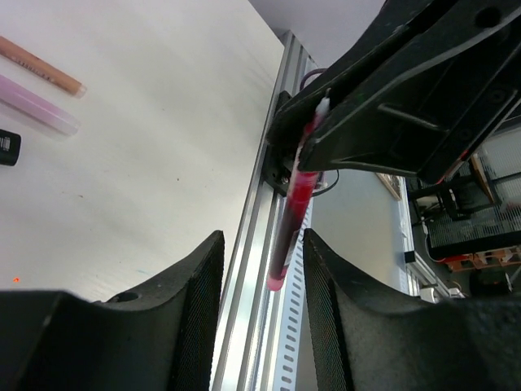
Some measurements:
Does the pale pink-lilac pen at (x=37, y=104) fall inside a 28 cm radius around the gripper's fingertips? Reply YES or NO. YES
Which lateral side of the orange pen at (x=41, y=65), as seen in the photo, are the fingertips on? Right
